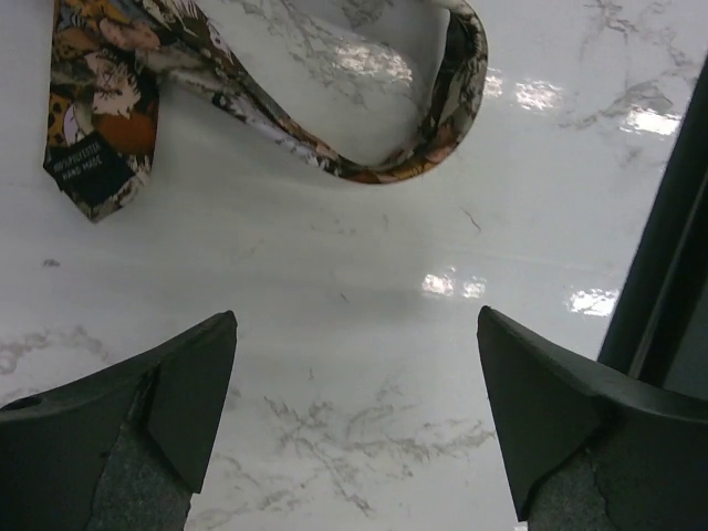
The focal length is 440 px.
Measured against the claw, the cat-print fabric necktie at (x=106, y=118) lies left.
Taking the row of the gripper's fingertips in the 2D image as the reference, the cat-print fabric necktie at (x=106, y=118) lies above it.
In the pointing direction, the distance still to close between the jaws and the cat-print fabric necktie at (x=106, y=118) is 4.8 centimetres.
